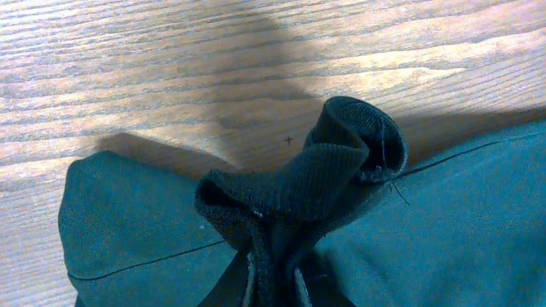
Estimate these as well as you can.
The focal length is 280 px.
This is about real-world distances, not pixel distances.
Question: For the log: distance between pixel (210, 169) and pixel (110, 264)?
Answer: Straight line: 9.9 cm.

Question: depth of pixel (110, 264)
Answer: Somewhere near 19.9 cm.

Question: What's the distance from my viewpoint to pixel (159, 219)?
Answer: 20.4 cm, roughly.

Question: What's the depth of pixel (252, 107) in this frame?
Answer: About 21.8 cm from the camera.

Question: For this image, determine the depth of pixel (179, 188).
Answer: The depth is 20.5 cm.

Question: What distance separates pixel (210, 169) from the camera?
Answer: Pixel (210, 169) sits about 21.3 cm away.

